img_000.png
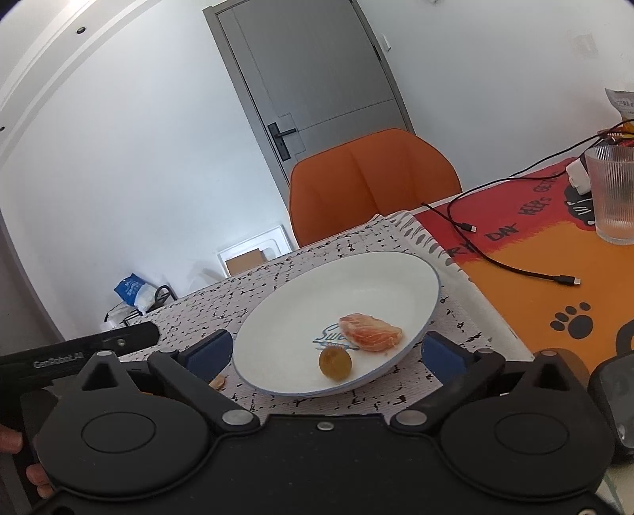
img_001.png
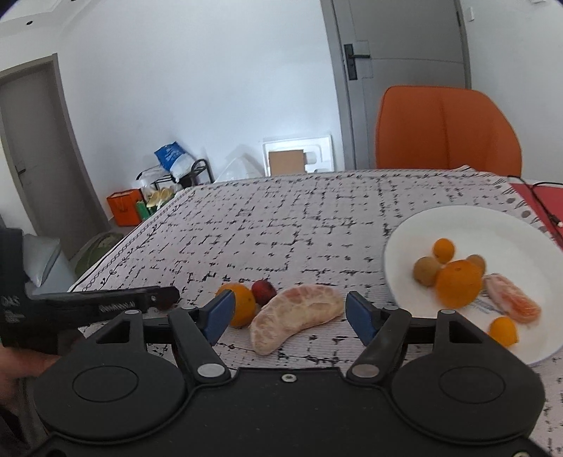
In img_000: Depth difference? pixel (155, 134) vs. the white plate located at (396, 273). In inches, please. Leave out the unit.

48.4

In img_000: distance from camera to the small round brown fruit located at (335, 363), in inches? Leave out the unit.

8.8

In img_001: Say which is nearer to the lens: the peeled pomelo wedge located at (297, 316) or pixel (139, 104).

peeled pomelo wedge located at (297, 316)

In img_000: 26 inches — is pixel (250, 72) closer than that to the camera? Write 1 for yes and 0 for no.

0

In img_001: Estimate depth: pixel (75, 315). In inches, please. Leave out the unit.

5.2

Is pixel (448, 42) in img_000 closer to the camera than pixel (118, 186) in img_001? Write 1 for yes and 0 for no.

1

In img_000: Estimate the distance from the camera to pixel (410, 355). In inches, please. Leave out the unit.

9.1

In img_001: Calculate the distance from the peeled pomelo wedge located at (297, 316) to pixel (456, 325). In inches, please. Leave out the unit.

6.0

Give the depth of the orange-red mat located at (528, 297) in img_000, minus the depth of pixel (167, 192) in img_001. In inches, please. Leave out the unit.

-66.9

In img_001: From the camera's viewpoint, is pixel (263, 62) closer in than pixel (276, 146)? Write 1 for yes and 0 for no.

1

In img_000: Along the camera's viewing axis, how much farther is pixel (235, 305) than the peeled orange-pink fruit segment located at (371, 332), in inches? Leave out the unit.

8.4

